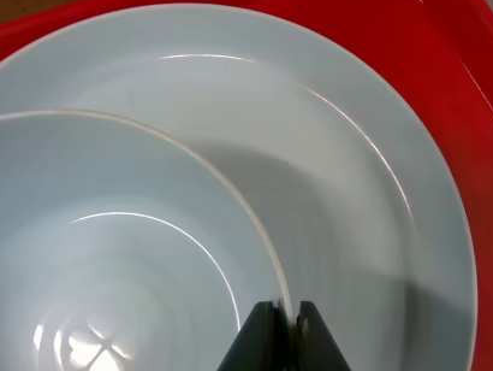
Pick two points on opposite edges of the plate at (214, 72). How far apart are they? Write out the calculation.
Physical size ≈ 18.0 cm
Edge pixels: (41, 39), (475, 289)
Apparent size = √((475 - 41)² + (289 - 39)²) = 501 px
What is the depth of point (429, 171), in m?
0.15
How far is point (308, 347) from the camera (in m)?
0.07
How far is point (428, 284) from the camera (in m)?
0.14
